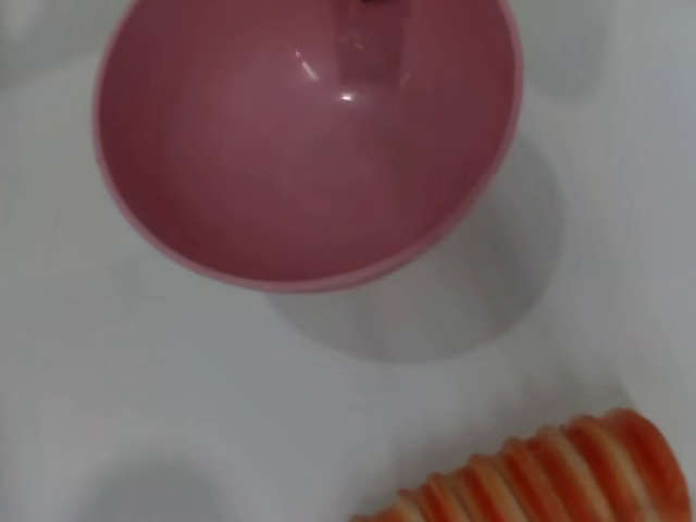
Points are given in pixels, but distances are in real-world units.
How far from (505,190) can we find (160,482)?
21.3 centimetres

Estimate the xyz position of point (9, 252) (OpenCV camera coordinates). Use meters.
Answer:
(-0.170, -0.005, 0.326)

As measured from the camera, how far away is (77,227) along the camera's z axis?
331 millimetres

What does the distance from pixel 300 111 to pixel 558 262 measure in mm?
144

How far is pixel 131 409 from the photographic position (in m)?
0.298

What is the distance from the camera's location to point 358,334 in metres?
0.309

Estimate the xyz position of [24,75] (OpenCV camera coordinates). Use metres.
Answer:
(-0.181, -0.102, 0.363)

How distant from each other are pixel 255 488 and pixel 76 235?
0.500ft

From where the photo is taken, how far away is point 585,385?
299mm

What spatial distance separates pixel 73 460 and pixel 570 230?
0.833 ft

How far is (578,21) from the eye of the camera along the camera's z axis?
0.376 metres

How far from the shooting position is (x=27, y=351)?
1.010 feet

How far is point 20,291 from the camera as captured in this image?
0.318 m

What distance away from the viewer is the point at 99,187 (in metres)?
0.339
